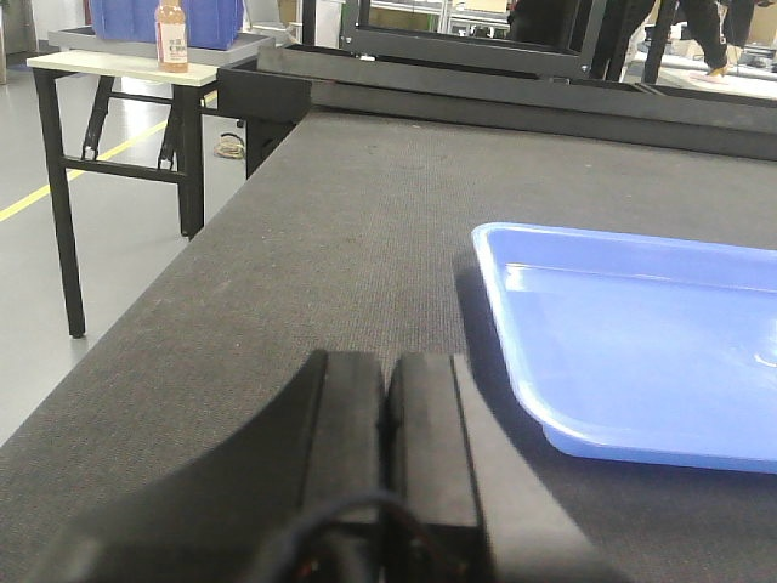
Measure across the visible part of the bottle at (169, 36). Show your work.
Actual span ≈ 6.2 cm
Endpoints: (155, 37), (186, 35)
Span in the image = √((186 − 155)² + (37 − 35)²) = 31 px
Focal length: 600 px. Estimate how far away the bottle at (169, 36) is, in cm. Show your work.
Distance from the camera = focal length × actual span ÷ span in the image = 600 × 6.2 ÷ 31 = 120.0 cm
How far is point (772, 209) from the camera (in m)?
0.730
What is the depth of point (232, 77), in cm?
102.4
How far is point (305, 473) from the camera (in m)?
0.073
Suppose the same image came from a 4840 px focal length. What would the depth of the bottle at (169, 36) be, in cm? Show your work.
Distance from the camera = focal length × actual span ÷ span in the image = 4840 × 6.2 ÷ 31 = 968.0 cm
